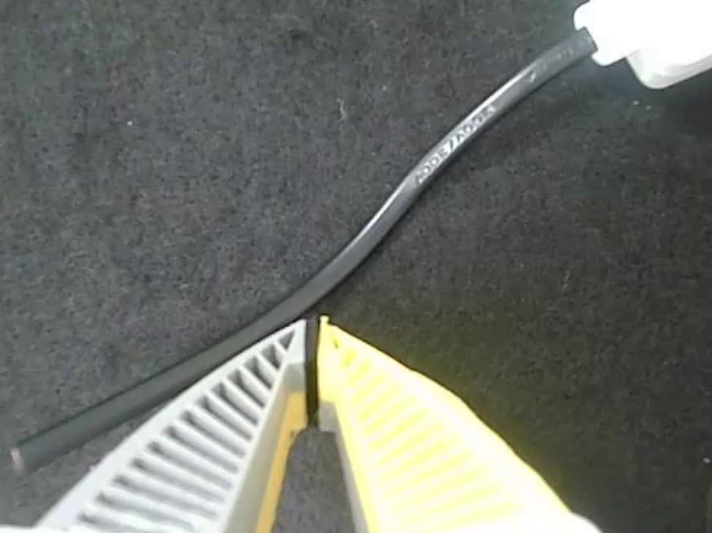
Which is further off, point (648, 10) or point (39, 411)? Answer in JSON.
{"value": "point (39, 411)"}
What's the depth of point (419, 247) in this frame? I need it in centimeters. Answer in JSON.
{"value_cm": 13.5}
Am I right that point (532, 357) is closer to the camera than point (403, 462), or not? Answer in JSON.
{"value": false}
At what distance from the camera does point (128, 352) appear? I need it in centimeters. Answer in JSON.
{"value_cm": 13.9}
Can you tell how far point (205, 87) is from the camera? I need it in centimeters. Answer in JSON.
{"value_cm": 14.0}
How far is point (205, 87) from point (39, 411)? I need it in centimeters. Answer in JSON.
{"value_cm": 7.7}
